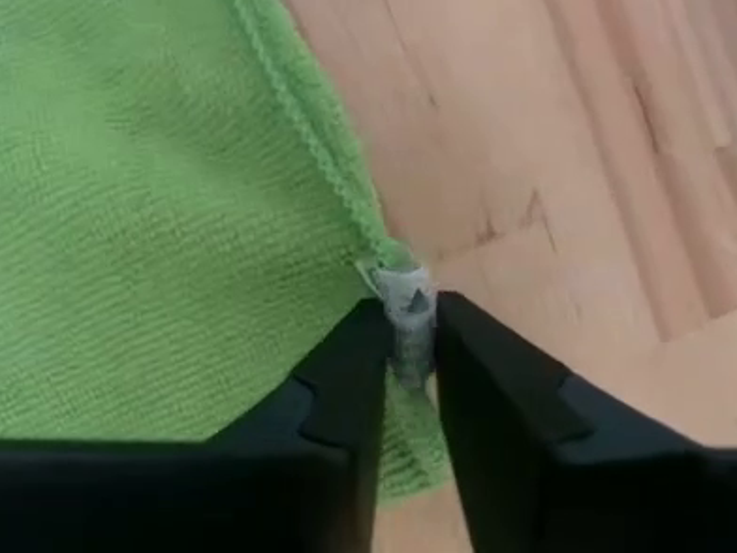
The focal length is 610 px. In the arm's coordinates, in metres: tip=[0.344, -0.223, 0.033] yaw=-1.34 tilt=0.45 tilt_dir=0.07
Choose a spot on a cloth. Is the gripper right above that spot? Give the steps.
Cloth: pixel (66, 224)
Going straight down, the gripper lands at: (392, 317)
Error right in the picture ~ -0.073 m
Error up in the picture ~ 0.020 m
Picture right, in the arm's axes = (cos(yaw), sin(yaw)) = (cos(-1.34), sin(-1.34)) = (0.229, -0.973)
Picture up, in the arm's axes = (-sin(yaw), cos(yaw)) = (0.973, 0.229)
Move = error right * picture right + error up * picture up = -0.073 * (0.229, -0.973) + 0.020 * (0.973, 0.229) = (0.003, 0.076) m
Goal = tip + move = (0.344, -0.223) + (0.003, 0.076) = (0.347, -0.147) m
Length of the move = sqrt(0.003**2 + 0.076**2) = 0.076 m
Lined up (within 0.02 m)? 0.076 >= 0.02, so no
